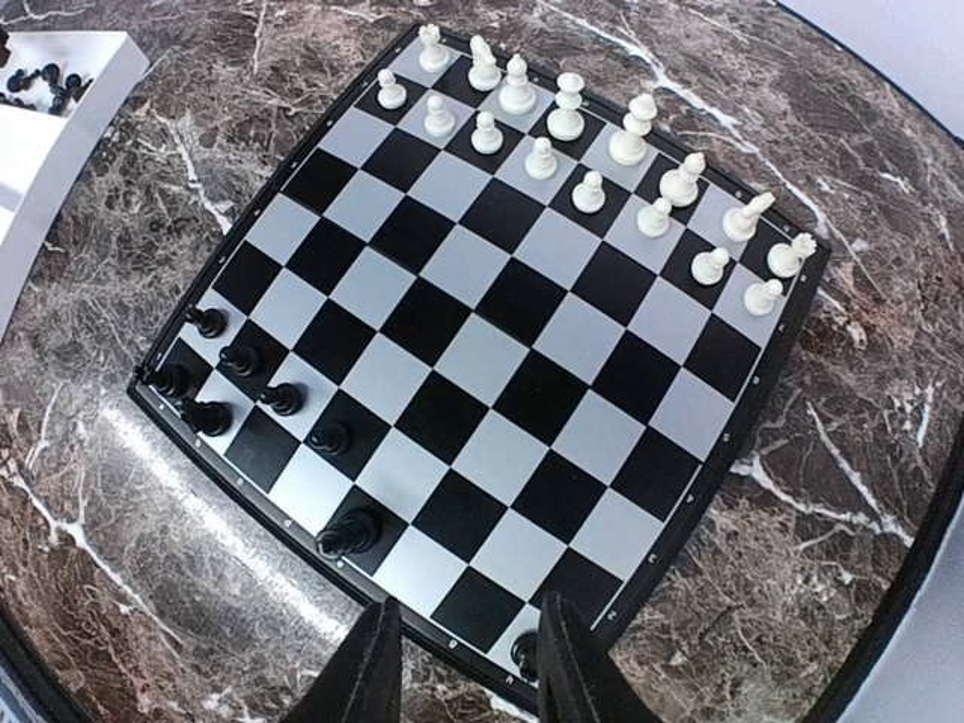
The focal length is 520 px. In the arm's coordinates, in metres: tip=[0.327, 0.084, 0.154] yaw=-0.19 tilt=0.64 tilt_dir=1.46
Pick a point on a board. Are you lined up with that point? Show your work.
Board: pixel (547, 398)
Spot straight below the gripper: (487, 535)
Gap right in the picture ≈ 0.027 m
Gap up in the picture ≈ 0.060 m
Picture right, in the arm's axes = (cos(yaw), sin(yaw)) = (cos(-0.19), sin(-0.19)) = (0.982, -0.189)
Picture up, in the arm's axes = (-sin(yaw), cos(yaw)) = (0.189, 0.982)
Move = gap right * picture right + gap up * picture up = 0.027 * (0.982, -0.189) + 0.060 * (0.189, 0.982) = (0.038, 0.054) m
New position = tip + move = (0.327, 0.084) + (0.038, 0.054) = (0.365, 0.138) m
Length of the move = sqrt(0.038^2 + 0.054^2) = 0.066 m
Lined up (within 0.02 m)? 0.066 >= 0.02, so no
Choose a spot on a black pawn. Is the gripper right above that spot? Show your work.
Black pawn: pixel (282, 398)
Spot straight below the gripper: (487, 535)
Gap right in the picture ≈ -0.092 m
Gap up in the picture ≈ 0.060 m
Picture right, in the arm's axes = (cos(yaw), sin(yaw)) = (cos(-0.19), sin(-0.19)) = (0.982, -0.189)
Picture up, in the arm's axes = (-sin(yaw), cos(yaw)) = (0.189, 0.982)
Move = gap right * picture right + gap up * picture up = -0.092 * (0.982, -0.189) + 0.060 * (0.189, 0.982) = (-0.079, 0.076) m
New position = tip + move = (0.327, 0.084) + (-0.079, 0.076) = (0.248, 0.160) m
Length of the move = sqrt((-0.079)^2 + 0.076^2) = 0.110 m
Lined up (within 0.02 m)? 0.110 >= 0.02, so no
